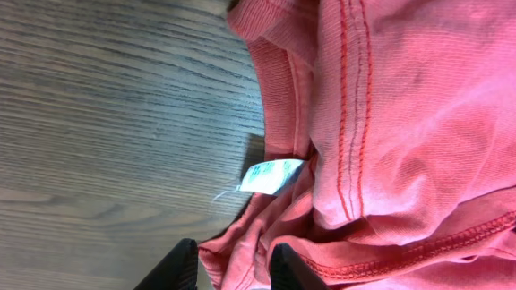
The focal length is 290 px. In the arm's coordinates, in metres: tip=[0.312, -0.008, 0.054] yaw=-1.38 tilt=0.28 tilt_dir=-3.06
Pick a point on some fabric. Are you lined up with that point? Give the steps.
Fabric: at (388, 64)
Spot straight below the gripper: (239, 132)
Error right in the image ≈ 0.047 m
Error up in the image ≈ 0.048 m
Image right, in the arm's axes = (cos(yaw), sin(yaw)) = (cos(-1.38), sin(-1.38)) = (0.190, -0.982)
Image up, in the arm's axes = (-sin(yaw), cos(yaw)) = (0.982, 0.190)
Move = error right × image right + error up × image up = 0.047 × (0.190, -0.982) + 0.048 × (0.982, 0.190) = (0.056, -0.037) m
Goal = tip + move = (0.312, -0.008) + (0.056, -0.037) = (0.368, -0.045) m
Length of the move = √(0.056² + (-0.037)²) = 0.067 m
Lined up (within 0.02 m)? 0.067 ≥ 0.02, so no
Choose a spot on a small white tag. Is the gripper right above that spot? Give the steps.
Small white tag: at (268, 176)
Spot straight below the gripper: (239, 132)
Error right in the image ≈ 0.016 m
Error up in the image ≈ -0.027 m
Image right, in the arm's axes = (cos(yaw), sin(yaw)) = (cos(-1.38), sin(-1.38)) = (0.190, -0.982)
Image up, in the arm's axes = (-sin(yaw), cos(yaw)) = (0.982, 0.190)
Move = error right × image right + error up × image up = 0.016 × (0.190, -0.982) + (-0.027) × (0.982, 0.190) = (-0.023, -0.021) m
Goal = tip + move = (0.312, -0.008) + (-0.023, -0.021) = (0.289, -0.029) m
Length of the move = √((-0.023)² + (-0.021)²) = 0.031 m
Lined up (within 0.02 m)? 0.031 ≥ 0.02, so no
